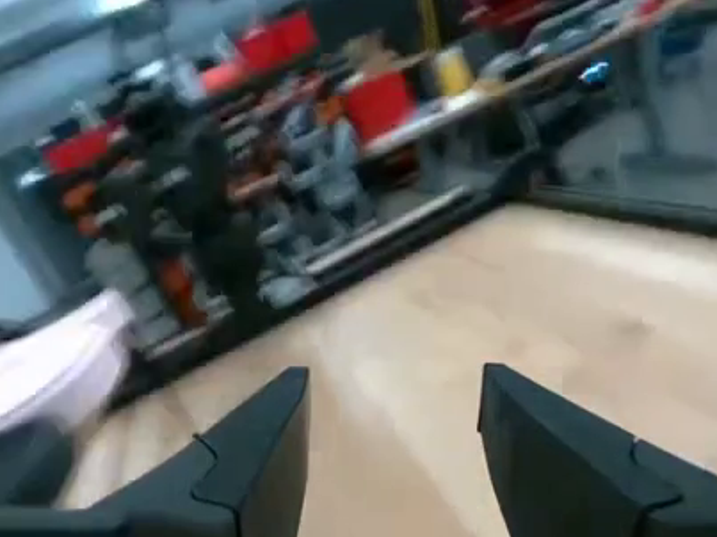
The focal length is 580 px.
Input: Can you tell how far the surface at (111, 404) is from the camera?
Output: Approx. 70.3 centimeters
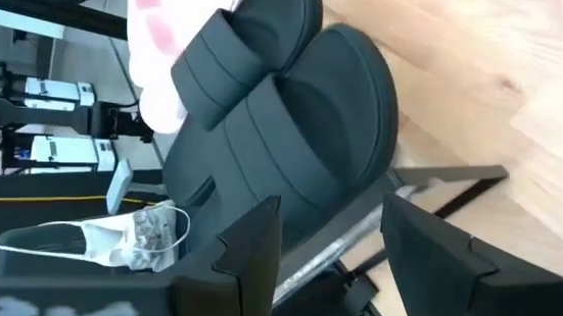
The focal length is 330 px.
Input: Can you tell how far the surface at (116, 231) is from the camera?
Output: Approx. 132.2 centimeters
